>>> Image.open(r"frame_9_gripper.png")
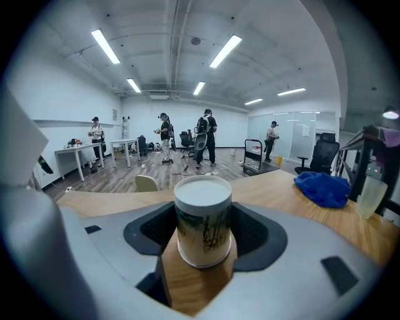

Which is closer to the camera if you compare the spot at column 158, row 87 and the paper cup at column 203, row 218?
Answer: The paper cup at column 203, row 218 is the nearer one.
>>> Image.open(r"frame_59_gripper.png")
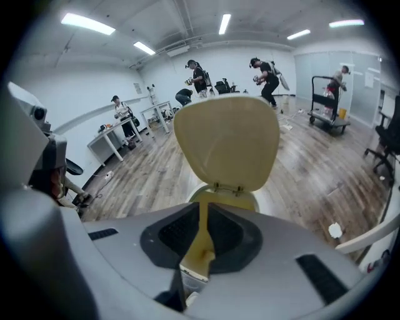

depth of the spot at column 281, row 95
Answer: Estimated at 3.73 m.
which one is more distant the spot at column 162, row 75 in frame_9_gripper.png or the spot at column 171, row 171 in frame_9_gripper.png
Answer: the spot at column 162, row 75 in frame_9_gripper.png
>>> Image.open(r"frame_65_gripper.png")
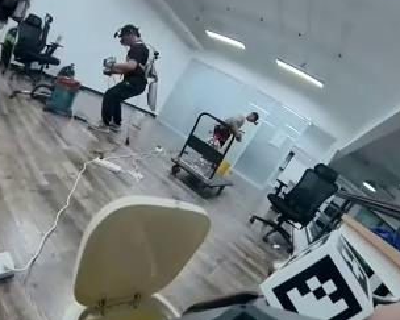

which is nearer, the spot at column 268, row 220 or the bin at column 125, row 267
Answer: The bin at column 125, row 267 is closer to the camera.
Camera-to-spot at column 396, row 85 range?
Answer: 2.92 m from the camera.
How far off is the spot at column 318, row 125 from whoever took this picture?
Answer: 4.92 m.
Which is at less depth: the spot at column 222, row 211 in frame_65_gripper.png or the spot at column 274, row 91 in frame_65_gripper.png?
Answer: The spot at column 222, row 211 in frame_65_gripper.png is in front.
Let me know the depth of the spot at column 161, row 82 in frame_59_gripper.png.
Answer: Depth: 3.70 m.
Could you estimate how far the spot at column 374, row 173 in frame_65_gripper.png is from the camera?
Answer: Roughly 4.86 m.
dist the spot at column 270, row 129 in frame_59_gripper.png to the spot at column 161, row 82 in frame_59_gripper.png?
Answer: approx 5.54 m
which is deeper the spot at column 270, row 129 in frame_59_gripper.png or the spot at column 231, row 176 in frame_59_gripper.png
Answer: The spot at column 231, row 176 in frame_59_gripper.png sits farther back.
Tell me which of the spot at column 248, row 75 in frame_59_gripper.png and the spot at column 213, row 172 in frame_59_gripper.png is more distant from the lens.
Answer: The spot at column 248, row 75 in frame_59_gripper.png is deeper.
